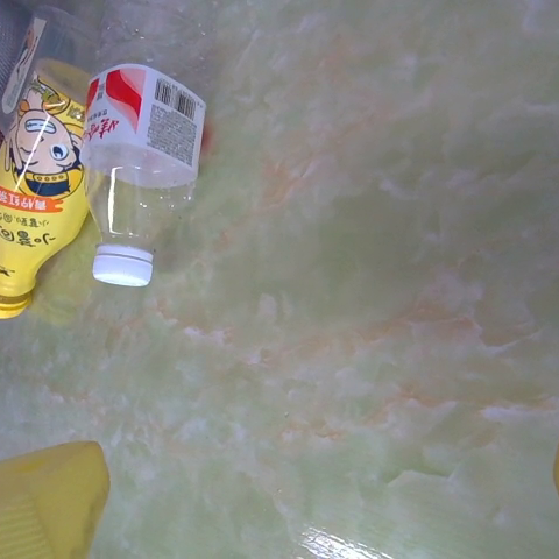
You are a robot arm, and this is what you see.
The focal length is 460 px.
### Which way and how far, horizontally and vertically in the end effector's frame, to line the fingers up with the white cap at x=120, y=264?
left: 115 millimeters / down: 27 millimeters

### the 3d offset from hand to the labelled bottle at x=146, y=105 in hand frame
left: 100 millimeters / up: 55 millimeters / forward: 200 millimeters

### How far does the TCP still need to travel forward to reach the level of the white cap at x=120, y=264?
166 millimeters

